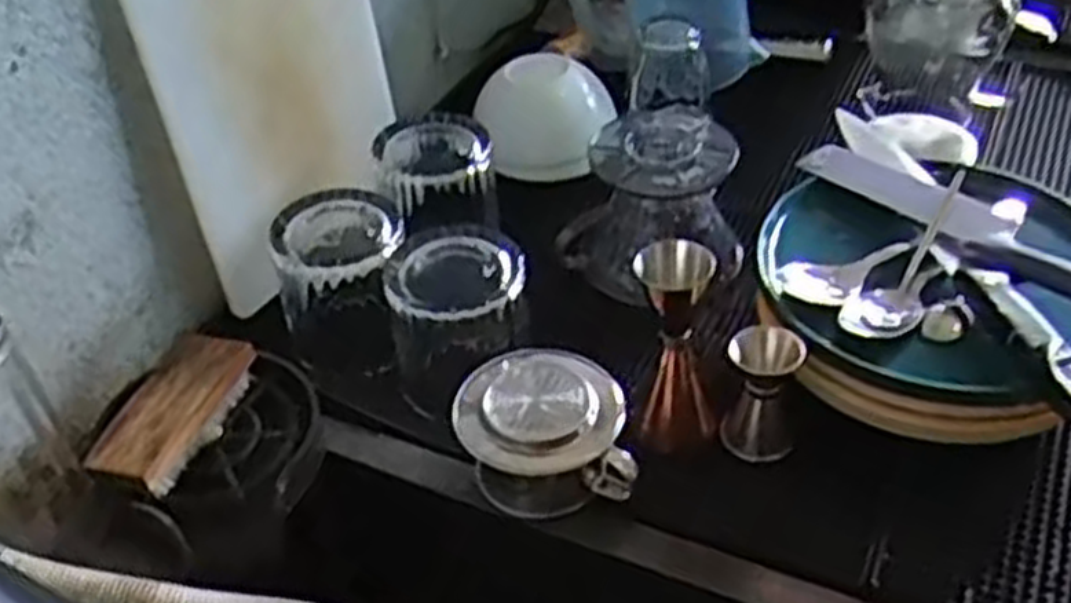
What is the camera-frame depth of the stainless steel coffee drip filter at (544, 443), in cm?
62.3
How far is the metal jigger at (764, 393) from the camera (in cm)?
62.3
